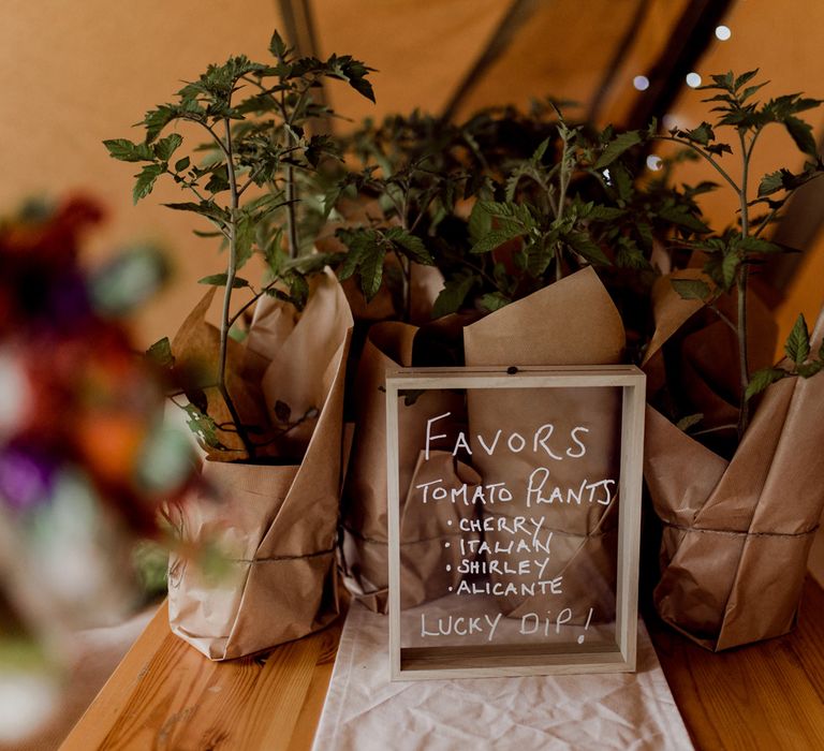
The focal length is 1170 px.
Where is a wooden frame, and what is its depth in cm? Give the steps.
Position in the image: (627, 528)
Endpoints: (509, 674), (545, 367)
Size in the image = √((545 - 509)² + (674 - 367)²) = 309 px
Physical size ≈ 22.8 cm
Distance from the camera = focal length · physical size / size in the image = 1170 · 22.8 / 309 = 86.3 cm
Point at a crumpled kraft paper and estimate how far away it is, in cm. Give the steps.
Position in the image: (275, 495)
Endpoints: (236, 656), (326, 273)
Size in the image = √((326 - 236)² + (656 - 273)²) = 393 px
Physical size ≈ 29.6 cm
Distance from the camera = focal length · physical size / size in the image = 1170 · 29.6 / 393 = 88.1 cm
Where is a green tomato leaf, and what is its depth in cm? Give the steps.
Position in the image: (798, 341)
Endpoints: (796, 364), (802, 313)
Size in the image = √((802 - 796)² + (364 - 313)²) = 51 px
Physical size ≈ 3.5 cm
Distance from the camera = focal length · physical size / size in the image = 1170 · 3.5 / 51 = 80.3 cm
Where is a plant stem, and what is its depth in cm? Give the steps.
Position in the image: (227, 298)
Endpoints: (227, 118), (250, 456)
Size in the image = √((250 - 227)² + (456 - 118)²) = 339 px
Physical size ≈ 24.8 cm
Distance from the camera = focal length · physical size / size in the image = 1170 · 24.8 / 339 = 85.6 cm
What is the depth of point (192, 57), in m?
1.123
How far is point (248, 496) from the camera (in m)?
0.855
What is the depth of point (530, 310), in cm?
83.8
